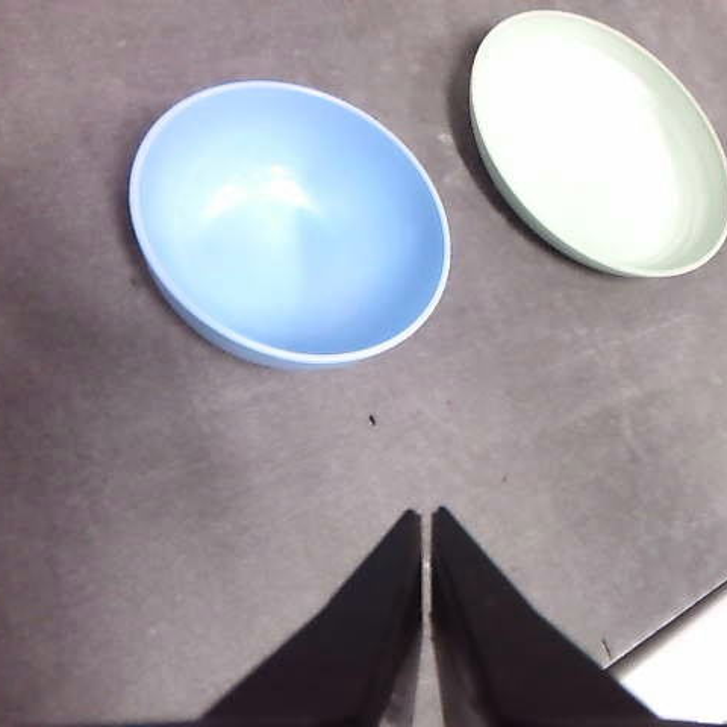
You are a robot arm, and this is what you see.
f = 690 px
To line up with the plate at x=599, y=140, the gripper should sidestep right.
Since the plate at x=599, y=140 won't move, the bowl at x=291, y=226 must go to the right in the image to meet it.
